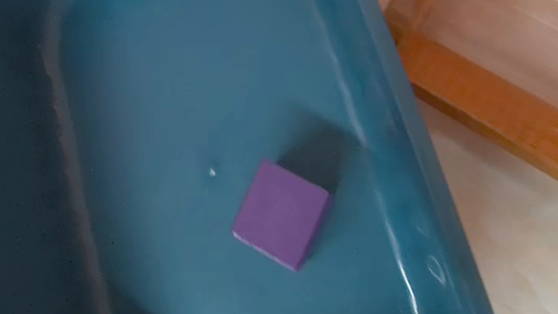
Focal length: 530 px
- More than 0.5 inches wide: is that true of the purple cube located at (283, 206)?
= Yes
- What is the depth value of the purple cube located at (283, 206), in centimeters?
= 19.4
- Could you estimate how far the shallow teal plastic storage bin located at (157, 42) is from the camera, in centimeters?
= 25.1
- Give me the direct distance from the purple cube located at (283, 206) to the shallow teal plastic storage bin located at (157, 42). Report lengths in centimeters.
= 10.2
